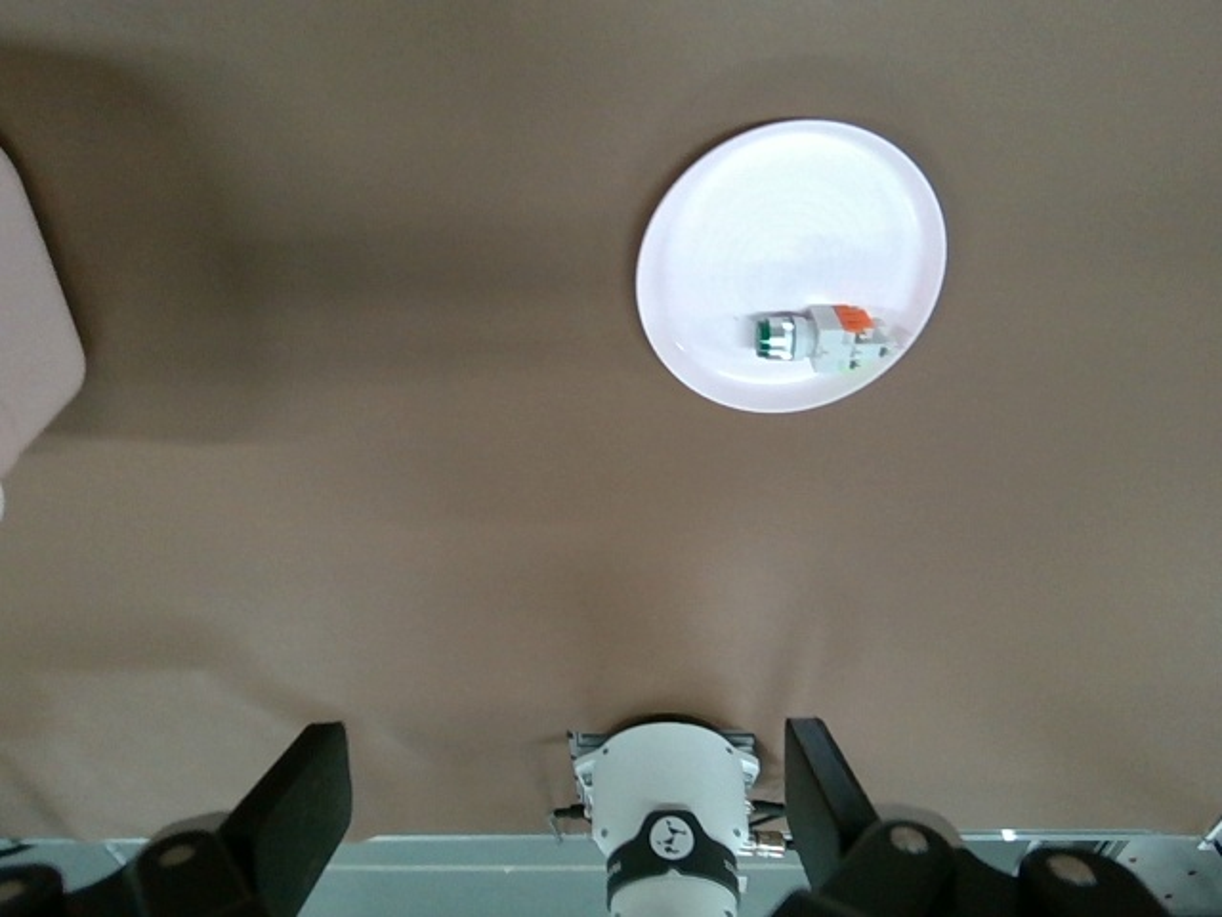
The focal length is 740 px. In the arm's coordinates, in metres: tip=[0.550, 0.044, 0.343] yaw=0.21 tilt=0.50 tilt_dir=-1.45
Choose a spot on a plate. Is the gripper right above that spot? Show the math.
Plate: at (799, 214)
Going straight down, the gripper lands at: (615, 228)
Offset right in the picture ≈ 0.109 m
Offset up in the picture ≈ 0.008 m
Picture right, in the arm's axes = (cos(yaw), sin(yaw)) = (cos(0.21), sin(0.21)) = (0.978, 0.208)
Picture up, in the arm's axes = (-sin(yaw), cos(yaw)) = (-0.208, 0.978)
Move = offset right · picture right + offset up · picture up = 0.109 · (0.978, 0.208) + 0.008 · (-0.208, 0.978) = (0.105, 0.030) m
Target = tip + move = (0.550, 0.044) + (0.105, 0.030) = (0.655, 0.074) m
Length of the move = √(0.105² + 0.030²) = 0.109 m
Lined up (within 0.02 m)? 0.109 ≥ 0.02, so no
